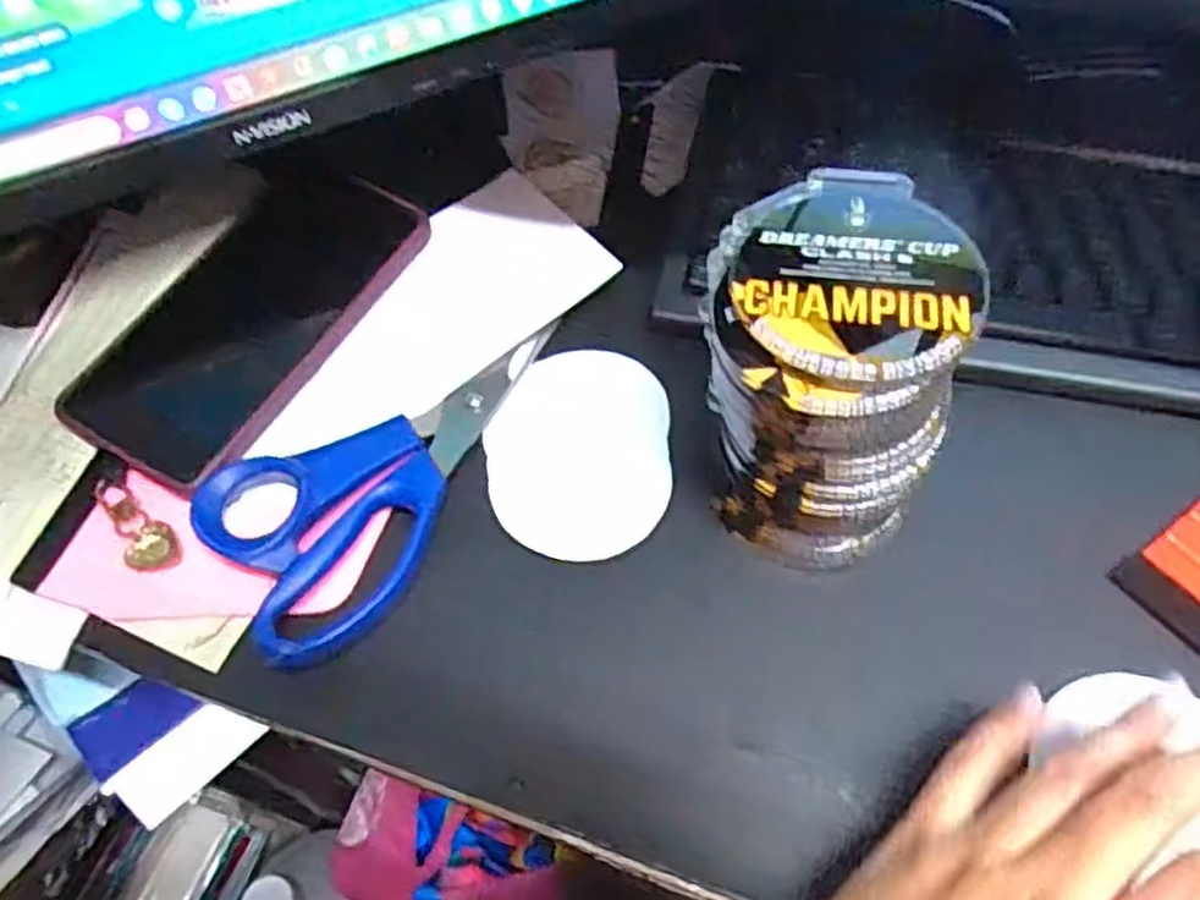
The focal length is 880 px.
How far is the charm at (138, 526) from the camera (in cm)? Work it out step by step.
Edge pixels: (120, 482), (160, 571)
Real size parallel to the image plane ≈ 4.0 cm
Apparent size = √((160 - 120)² + (571 - 482)²) = 98 px
Depth = focal length · real size / apparent size = 880 · 4.0 / 98 = 35.9 cm
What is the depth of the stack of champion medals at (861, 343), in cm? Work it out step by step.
Edge pixels: (842, 169), (842, 566)
Real size parallel to the image plane ≈ 14.3 cm
Apparent size = 566 - 169 = 397 px
Depth = focal length · real size / apparent size = 880 · 14.3 / 397 = 31.7 cm
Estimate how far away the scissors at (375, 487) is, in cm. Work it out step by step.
Edge pixels: (196, 490), (552, 333)
Real size parallel to the image plane ≈ 16.0 cm
Apparent size = √((552 - 196)² + (490 - 333)²) = 389 px
Depth = focal length · real size / apparent size = 880 · 16.0 / 389 = 36.2 cm
